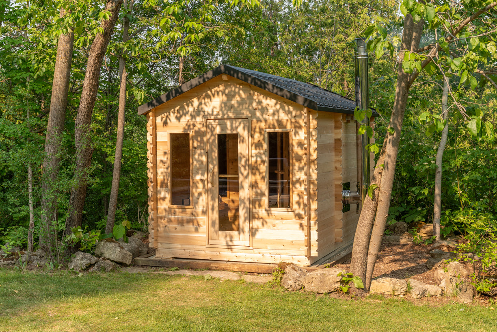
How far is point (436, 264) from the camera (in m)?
7.707
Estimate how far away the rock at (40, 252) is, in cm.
846.1
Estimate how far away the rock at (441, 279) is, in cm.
661.3
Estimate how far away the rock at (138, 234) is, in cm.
1034.4
